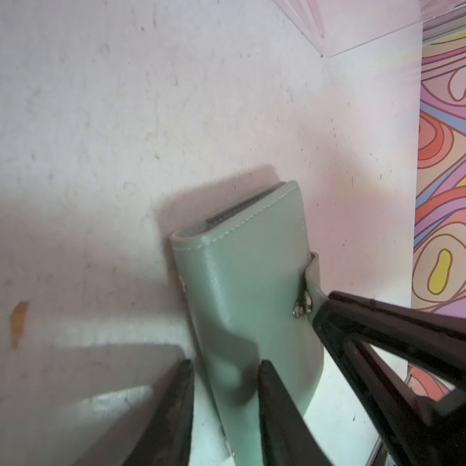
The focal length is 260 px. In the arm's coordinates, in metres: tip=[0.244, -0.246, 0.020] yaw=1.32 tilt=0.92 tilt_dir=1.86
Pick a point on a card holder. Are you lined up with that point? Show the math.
Card holder: pixel (237, 254)
Where the gripper would land if lowered vertically: (223, 380)
Gap right in the image ≈ 0.000 m
Gap up in the image ≈ 0.043 m
Image right, in the arm's axes = (cos(yaw), sin(yaw)) = (cos(1.32), sin(1.32)) = (0.248, 0.969)
Image up, in the arm's axes = (-sin(yaw), cos(yaw)) = (-0.969, 0.248)
Move = gap right * image right + gap up * image up = 0.000 * (0.248, 0.969) + 0.043 * (-0.969, 0.248) = (-0.042, 0.011) m
Target = tip + move = (0.244, -0.246) + (-0.042, 0.011) = (0.202, -0.235) m
Length of the move = sqrt((-0.042)^2 + 0.011^2) = 0.043 m
Lined up (within 0.02 m)? 0.043 >= 0.02, so no
